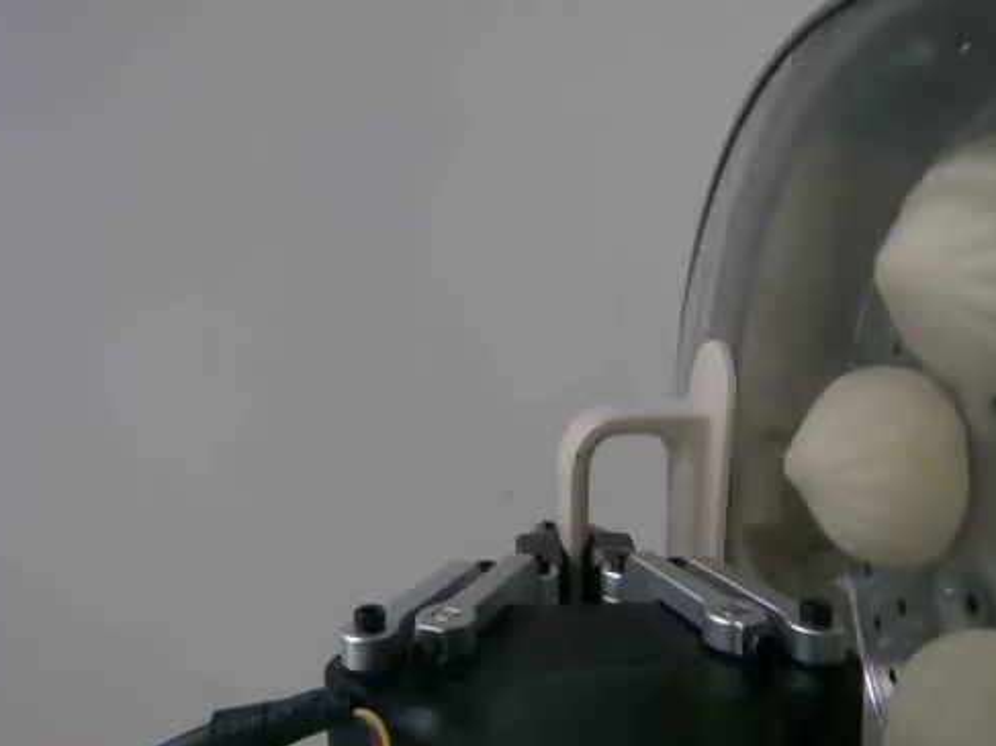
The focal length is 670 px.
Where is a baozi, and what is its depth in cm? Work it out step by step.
Position in the image: (878, 450)
Edges: (812, 515), (961, 421)
Apparent size = √((961 - 812)² + (515 - 421)²) = 176 px
True size ≈ 6.6 cm
Depth = focal length × true size / apparent size = 670 × 6.6 / 176 = 25.1 cm
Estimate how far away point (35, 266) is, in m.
0.500
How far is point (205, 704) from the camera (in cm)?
54.4
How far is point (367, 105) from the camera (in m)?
0.484
